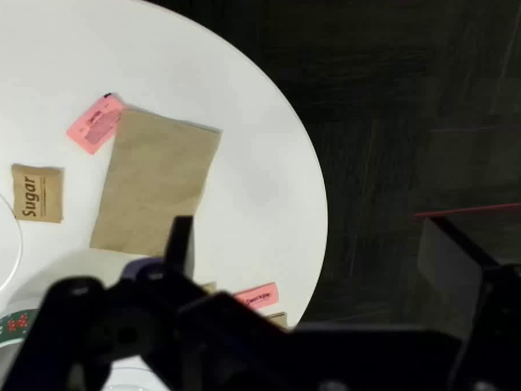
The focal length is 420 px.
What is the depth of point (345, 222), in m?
1.474
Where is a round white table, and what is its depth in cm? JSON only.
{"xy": [270, 166], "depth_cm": 49.2}
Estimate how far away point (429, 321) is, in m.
1.773
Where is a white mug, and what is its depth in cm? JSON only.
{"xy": [6, 329], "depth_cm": 41.8}
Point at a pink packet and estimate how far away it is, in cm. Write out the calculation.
Position in the image: (96, 125)
Endpoints: (77, 144), (122, 103)
Apparent size = √((122 - 77)² + (144 - 103)²) = 61 px
Actual size ≈ 6.2 cm
Distance from the camera = focal length × actual size / apparent size = 420 × 6.2 / 61 = 42.7 cm
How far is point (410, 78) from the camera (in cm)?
130.5
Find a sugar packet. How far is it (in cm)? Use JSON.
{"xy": [38, 196], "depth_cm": 44.0}
